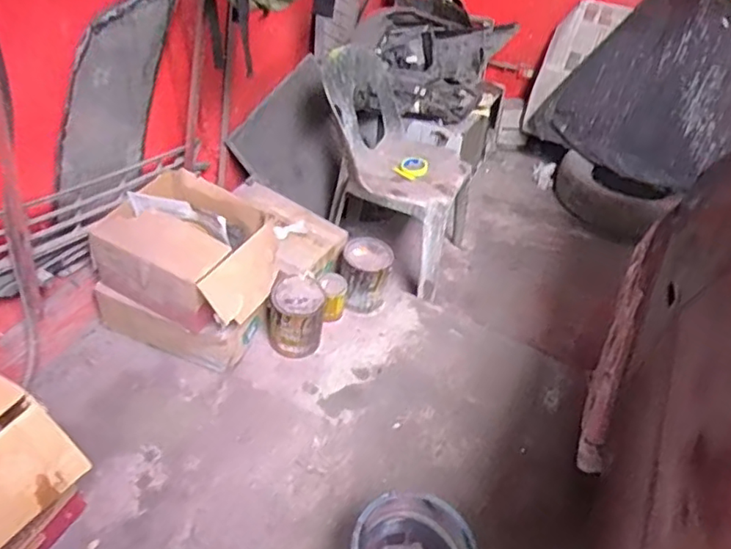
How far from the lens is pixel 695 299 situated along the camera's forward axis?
1.072 meters

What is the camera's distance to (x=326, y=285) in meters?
1.900

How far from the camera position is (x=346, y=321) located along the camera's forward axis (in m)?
1.934

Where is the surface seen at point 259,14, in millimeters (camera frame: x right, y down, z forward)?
(-296, -725, 1609)

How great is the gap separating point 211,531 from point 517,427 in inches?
36.17

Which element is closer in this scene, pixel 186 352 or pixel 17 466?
pixel 17 466

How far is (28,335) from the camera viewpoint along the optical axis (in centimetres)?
161.5

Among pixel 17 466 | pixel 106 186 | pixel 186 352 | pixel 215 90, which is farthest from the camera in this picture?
pixel 215 90

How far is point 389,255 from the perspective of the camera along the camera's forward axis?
1.922 metres

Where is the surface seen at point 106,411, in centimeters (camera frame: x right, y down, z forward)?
(-74.0, 39.1, 164.7)

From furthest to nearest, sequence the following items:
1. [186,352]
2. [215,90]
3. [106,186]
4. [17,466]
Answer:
[215,90] > [186,352] > [106,186] > [17,466]

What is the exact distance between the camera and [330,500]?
4.999 ft

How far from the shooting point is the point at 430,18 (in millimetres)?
2588

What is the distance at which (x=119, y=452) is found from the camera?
157.3 centimetres

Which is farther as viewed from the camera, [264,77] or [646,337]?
[264,77]

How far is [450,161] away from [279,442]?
3.838 feet

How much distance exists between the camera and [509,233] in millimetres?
2518

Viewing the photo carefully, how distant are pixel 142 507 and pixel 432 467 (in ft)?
2.515

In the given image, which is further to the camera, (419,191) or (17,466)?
(419,191)

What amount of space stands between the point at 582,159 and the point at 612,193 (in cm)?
26.0

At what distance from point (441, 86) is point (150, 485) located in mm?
1854

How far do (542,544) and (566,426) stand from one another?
435 millimetres

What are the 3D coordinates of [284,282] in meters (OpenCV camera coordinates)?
(-0.241, 0.023, 1.713)
